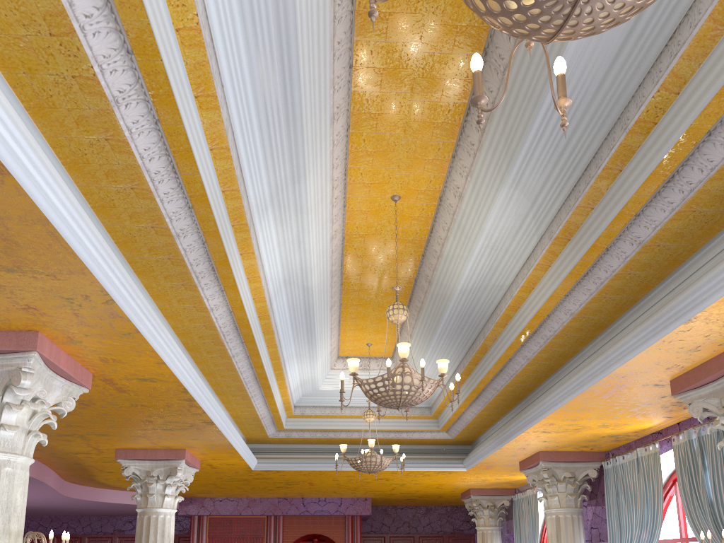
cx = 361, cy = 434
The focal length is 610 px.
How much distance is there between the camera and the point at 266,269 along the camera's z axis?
5813 millimetres

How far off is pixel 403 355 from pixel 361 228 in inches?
79.1

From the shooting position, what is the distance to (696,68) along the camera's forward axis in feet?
10.5

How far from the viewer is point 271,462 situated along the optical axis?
36.7 feet

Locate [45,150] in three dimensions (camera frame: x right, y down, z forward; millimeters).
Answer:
(-1771, -1586, 3390)

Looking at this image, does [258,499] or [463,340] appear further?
[258,499]

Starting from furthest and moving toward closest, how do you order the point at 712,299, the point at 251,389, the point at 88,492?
1. the point at 88,492
2. the point at 251,389
3. the point at 712,299

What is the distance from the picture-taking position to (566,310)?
5652 millimetres

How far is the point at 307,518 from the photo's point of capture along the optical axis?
16.1 metres

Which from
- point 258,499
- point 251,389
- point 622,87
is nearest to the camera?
point 622,87

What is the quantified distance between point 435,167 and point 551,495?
590 cm

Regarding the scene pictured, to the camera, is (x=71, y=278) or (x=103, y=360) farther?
(x=103, y=360)

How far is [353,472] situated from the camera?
38.1ft

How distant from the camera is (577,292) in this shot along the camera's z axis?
5330 millimetres

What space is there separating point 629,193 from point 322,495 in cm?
1213

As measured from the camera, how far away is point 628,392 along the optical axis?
6243mm

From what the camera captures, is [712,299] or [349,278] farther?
[349,278]

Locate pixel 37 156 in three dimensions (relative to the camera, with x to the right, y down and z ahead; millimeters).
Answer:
(-1479, -1265, 2757)

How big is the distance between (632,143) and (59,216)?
133 inches

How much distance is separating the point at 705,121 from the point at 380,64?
2.16 m

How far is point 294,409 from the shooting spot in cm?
1072

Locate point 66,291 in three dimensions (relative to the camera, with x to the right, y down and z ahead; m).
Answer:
(-1.89, -0.91, 3.88)

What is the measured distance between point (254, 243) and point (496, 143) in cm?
207
